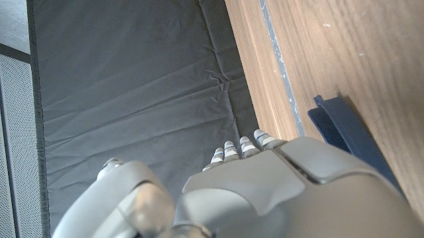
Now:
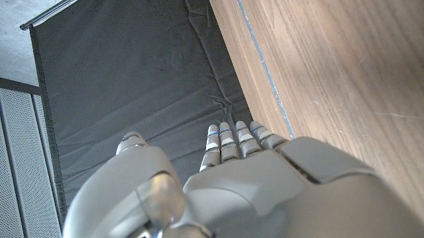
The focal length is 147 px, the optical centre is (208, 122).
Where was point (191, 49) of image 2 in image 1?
[190, 18]
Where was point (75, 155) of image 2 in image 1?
[59, 122]
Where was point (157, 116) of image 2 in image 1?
[147, 88]
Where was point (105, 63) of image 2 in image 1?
[98, 28]
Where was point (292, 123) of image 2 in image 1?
[292, 80]
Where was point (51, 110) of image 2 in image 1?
[40, 73]
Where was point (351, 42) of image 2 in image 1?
out of view
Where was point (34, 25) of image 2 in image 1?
out of view
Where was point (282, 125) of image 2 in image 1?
[281, 90]
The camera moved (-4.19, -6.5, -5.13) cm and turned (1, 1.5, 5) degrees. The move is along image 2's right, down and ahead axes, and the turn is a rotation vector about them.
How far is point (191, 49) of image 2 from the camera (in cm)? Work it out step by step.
Match in image 1: (190, 18)
Lens distortion: small, but non-square pixels can throw off triangulation
Estimated depth ≈ 60.4 cm
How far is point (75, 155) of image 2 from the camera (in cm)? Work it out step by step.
Match in image 1: (59, 122)
Lens distortion: small
Corrected for the turn = (59, 122) rotated by (-1, -1.5, -5) degrees = (52, 138)
Parallax in x = 52 - 75 = -23 px
Pixels from centre = 52 - 208 = -156 px
Depth = (focal length × move right - pixels from centre × move ahead) / parallax = (147 × (-4.19) - (-156) × (-5.13)) / (-23) = (-615.93 - 800.28) / (-23) = -1416.21 / (-23) = 61.6 cm
